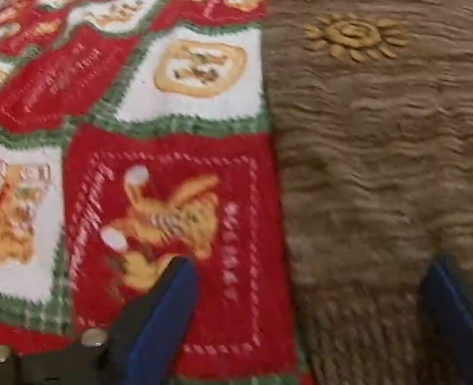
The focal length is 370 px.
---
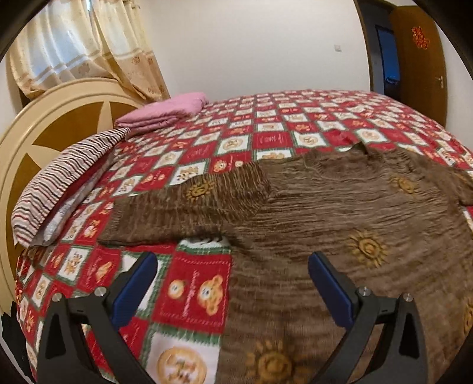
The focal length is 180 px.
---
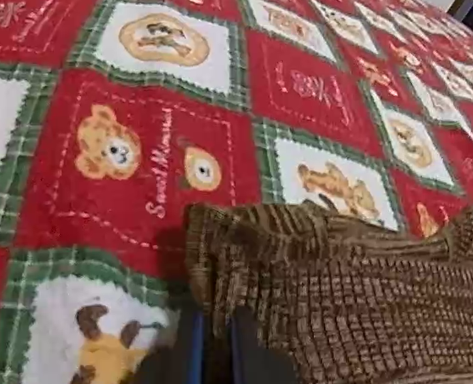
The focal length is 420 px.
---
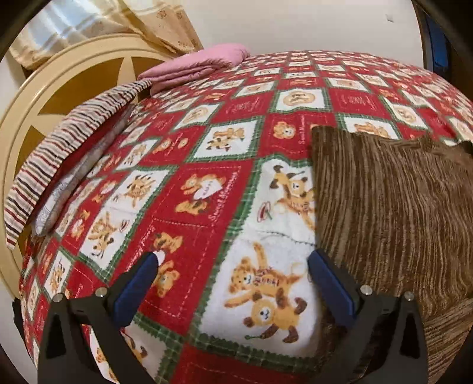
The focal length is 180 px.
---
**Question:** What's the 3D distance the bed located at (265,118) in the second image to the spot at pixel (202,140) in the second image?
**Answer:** They're about 24.0 cm apart.

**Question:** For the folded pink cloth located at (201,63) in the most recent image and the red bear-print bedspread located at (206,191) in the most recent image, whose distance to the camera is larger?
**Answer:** The more distant is the folded pink cloth.

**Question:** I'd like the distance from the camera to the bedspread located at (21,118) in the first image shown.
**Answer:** Its depth is about 17.7 cm.

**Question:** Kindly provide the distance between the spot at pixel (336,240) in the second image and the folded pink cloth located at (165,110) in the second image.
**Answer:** Straight line: 97.9 cm.

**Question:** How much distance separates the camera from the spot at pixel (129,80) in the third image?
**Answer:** 18.6 cm from the camera.

